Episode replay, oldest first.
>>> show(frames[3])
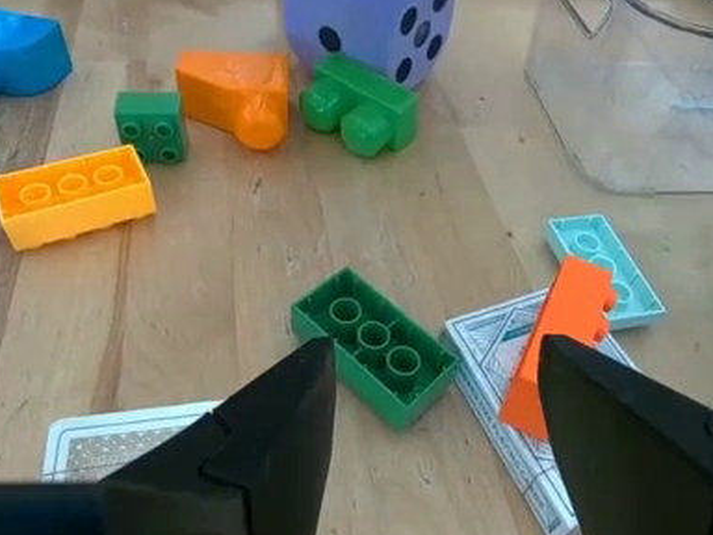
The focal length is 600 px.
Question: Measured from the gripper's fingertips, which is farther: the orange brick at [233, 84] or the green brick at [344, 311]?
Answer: the orange brick

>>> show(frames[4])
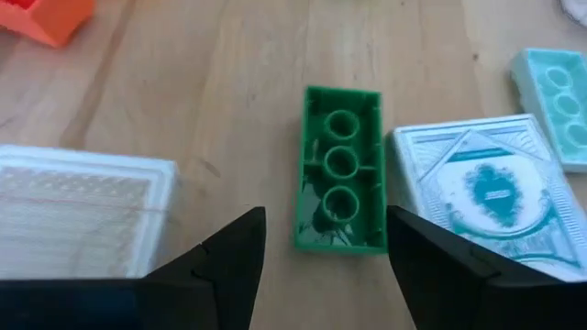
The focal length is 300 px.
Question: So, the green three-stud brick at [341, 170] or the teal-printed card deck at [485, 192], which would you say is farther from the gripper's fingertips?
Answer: the teal-printed card deck

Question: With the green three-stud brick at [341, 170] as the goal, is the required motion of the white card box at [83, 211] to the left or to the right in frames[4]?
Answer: right

